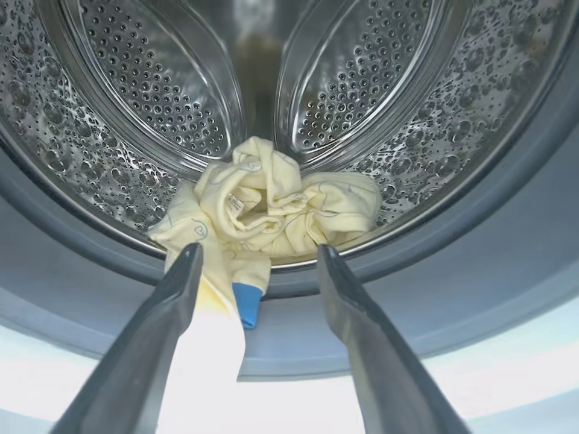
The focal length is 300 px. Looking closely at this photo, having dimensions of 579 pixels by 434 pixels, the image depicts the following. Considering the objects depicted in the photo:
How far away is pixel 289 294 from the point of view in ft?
0.768

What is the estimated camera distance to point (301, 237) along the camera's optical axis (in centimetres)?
26.7

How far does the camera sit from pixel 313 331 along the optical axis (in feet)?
0.675

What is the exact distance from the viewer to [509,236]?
164 mm

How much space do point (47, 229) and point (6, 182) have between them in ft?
0.116

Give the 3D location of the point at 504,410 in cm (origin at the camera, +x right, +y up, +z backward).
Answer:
(14.5, -13.1, -21.1)

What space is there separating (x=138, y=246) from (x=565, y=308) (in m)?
0.253

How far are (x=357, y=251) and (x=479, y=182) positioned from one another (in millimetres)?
97

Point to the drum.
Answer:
[145,90]

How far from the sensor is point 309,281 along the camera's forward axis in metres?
0.242

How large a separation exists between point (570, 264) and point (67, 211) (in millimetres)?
275

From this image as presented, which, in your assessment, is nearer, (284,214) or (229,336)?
(229,336)

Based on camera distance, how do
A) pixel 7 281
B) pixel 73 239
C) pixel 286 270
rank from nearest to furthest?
pixel 7 281 → pixel 73 239 → pixel 286 270

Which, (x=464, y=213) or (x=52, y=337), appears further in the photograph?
(x=464, y=213)

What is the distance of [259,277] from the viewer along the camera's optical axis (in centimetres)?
22.8

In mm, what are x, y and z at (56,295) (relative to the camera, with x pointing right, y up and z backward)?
(-128, -44, -151)

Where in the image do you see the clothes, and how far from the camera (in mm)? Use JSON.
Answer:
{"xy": [265, 205], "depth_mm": 260}

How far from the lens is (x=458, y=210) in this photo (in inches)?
7.77

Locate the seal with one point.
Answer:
[25,252]

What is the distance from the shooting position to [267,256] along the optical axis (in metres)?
0.253
